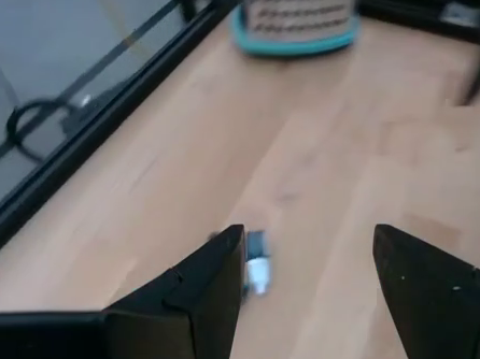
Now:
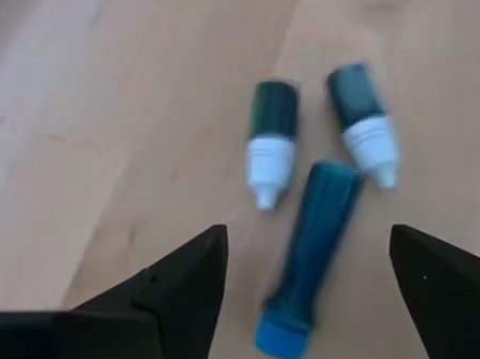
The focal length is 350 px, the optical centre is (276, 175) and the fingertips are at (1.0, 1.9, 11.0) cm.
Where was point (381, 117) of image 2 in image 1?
[262, 258]
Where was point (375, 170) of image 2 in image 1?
[255, 284]
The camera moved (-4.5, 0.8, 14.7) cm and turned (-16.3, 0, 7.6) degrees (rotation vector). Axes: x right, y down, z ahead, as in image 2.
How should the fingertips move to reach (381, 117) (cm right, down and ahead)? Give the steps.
Match in image 1: (262, 258)
Lens distortion: small
Without the rotation = (262, 258) rotated by (16.3, 0, -7.6) degrees = (267, 158)
Disparity in x = 267 − 381 = -114 px
Pixels from centre = 267 − 276 = -9 px
Depth = (focal length × move right − pixels from centre × move ahead) / disparity = (350 × (-4.5) − (-9) × 14.7) / (-114) = (-1575 − (-132.3)) / (-114) = -1442.7 / (-114) = 12.7 cm
Right of the camera = (x − centre x) × depth / focal length = (381 − 276) × 12.7 / 350 = 3.8 cm
Down from the camera = (y − centre y) × depth / focal length = (117 − 175) × 12.7 / 350 = -2.1 cm
From the fingertips = (right, down, depth) − fingertips = (3.8, -2.1, 12.7) − (1.0, 1.9, 11.0) = (2.8, -4.0, 1.7) cm
Would the fingertips close on that exact spot? no
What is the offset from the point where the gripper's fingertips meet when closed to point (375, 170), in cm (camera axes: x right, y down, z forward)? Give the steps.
Match in image 1: (255, 284)
Lens distortion: small
Without the rotation = (255, 284) rotated by (16.3, 0, -7.6) degrees = (263, 183)
Disparity in x = 263 − 375 = -112 px
Pixels from centre = 263 − 276 = -13 px
Depth = (focal length × move right − pixels from centre × move ahead) / disparity = (350 × (-4.5) − (-13) × 14.7) / (-112) = (-1575 − (-191.1)) / (-112) = -1383.9 / (-112) = 12.4 cm
Right of the camera = (x − centre x) × depth / focal length = (375 − 276) × 12.4 / 350 = 3.5 cm
Down from the camera = (y − centre y) × depth / focal length = (170 − 175) × 12.4 / 350 = -0.2 cm
From the fingertips = (right, down, depth) − fingertips = (3.5, -0.2, 12.4) − (1.0, 1.9, 11.0) = (2.5, -2.1, 1.4) cm
Would the fingertips close on that exact spot? no
